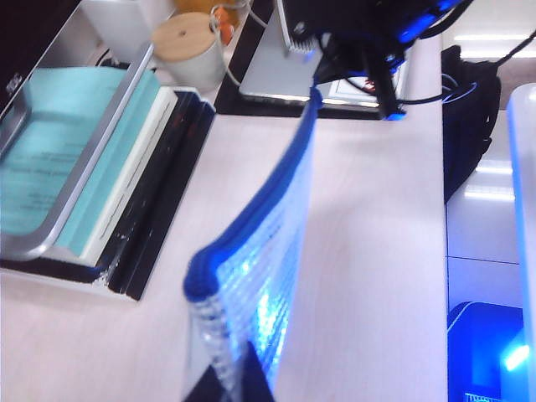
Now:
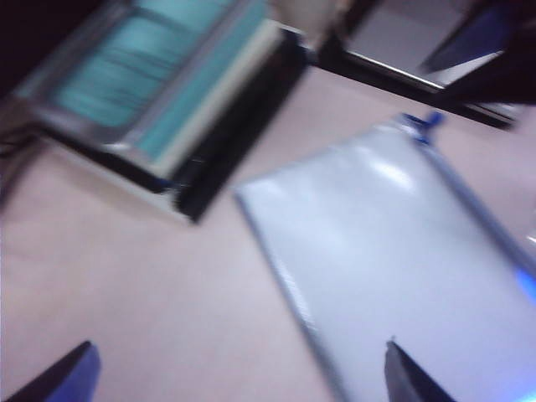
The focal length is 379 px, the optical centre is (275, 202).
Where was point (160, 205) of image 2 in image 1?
[100, 292]
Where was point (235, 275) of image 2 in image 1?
[192, 335]
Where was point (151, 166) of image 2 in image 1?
[77, 258]
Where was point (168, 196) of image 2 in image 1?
[104, 281]
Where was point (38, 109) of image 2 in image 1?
out of view
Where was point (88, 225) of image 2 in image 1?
[37, 334]
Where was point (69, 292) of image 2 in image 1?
out of view
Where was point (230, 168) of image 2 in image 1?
[162, 234]
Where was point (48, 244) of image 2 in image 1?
[2, 364]
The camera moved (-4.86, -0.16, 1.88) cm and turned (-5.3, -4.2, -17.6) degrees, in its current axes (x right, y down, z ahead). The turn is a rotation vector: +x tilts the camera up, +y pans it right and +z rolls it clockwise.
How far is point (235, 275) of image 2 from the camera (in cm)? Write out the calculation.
Same point in image 1: (192, 335)
Lens distortion: small
Corrected for the turn = (192, 335) rotated by (5.3, 4.2, 17.6) degrees = (192, 270)
Disparity in x = 192 − 235 = -43 px
Pixels from centre = 192 − 275 = -83 px
Depth = (focal length × move right − pixels from centre × move ahead) ÷ disparity = (379 × (-4.86) − (-83) × 1.88) ÷ (-43) = (-1841.94 − (-156.04)) ÷ (-43) = -1685.9 ÷ (-43) = 39.2 cm
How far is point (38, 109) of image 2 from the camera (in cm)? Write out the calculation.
Same point in image 1: out of view, so can't triangulate
Depth by eye ≈ 38.8 cm
